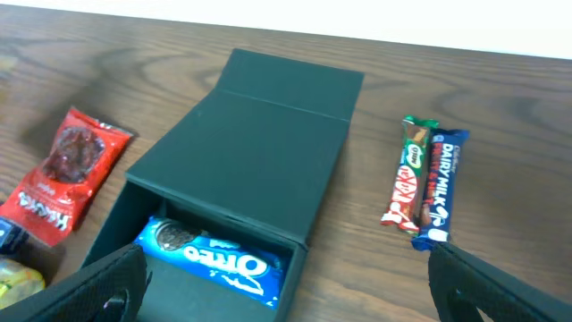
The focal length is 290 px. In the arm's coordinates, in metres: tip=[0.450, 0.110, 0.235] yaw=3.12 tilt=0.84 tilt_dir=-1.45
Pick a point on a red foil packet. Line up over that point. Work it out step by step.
Red foil packet: at (42, 207)
Spot straight below the gripper: (318, 276)
Gap right in the image ≈ -0.355 m
Gap up in the image ≈ 0.082 m
Image right, in the arm's axes = (cos(yaw), sin(yaw)) = (cos(3.12), sin(3.12)) = (-1.000, 0.022)
Image up, in the arm's axes = (-sin(yaw), cos(yaw)) = (-0.022, -1.000)
Move = gap right × image right + gap up × image up = -0.355 × (-1.000, 0.022) + 0.082 × (-0.022, -1.000) = (0.353, -0.090) m
Target = tip + move = (0.450, 0.110) + (0.353, -0.090) = (0.803, 0.020) m
Length of the move = √(0.353² + (-0.090)²) = 0.364 m
Already lined up (within 0.02 m)? 0.364 ≥ 0.02, so no
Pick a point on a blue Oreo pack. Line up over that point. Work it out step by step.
Blue Oreo pack: at (211, 258)
Spot straight below the gripper: (318, 276)
Gap right in the image ≈ -0.108 m
Gap up in the image ≈ 0.018 m
Image right, in the arm's axes = (cos(yaw), sin(yaw)) = (cos(3.12), sin(3.12)) = (-1.000, 0.022)
Image up, in the arm's axes = (-sin(yaw), cos(yaw)) = (-0.022, -1.000)
Move = gap right × image right + gap up × image up = -0.108 × (-1.000, 0.022) + 0.018 × (-0.022, -1.000) = (0.108, -0.020) m
Target = tip + move = (0.450, 0.110) + (0.108, -0.020) = (0.558, 0.090) m
Length of the move = √(0.108² + (-0.020)²) = 0.110 m
Already lined up (within 0.02 m)? 0.110 ≥ 0.02, so no
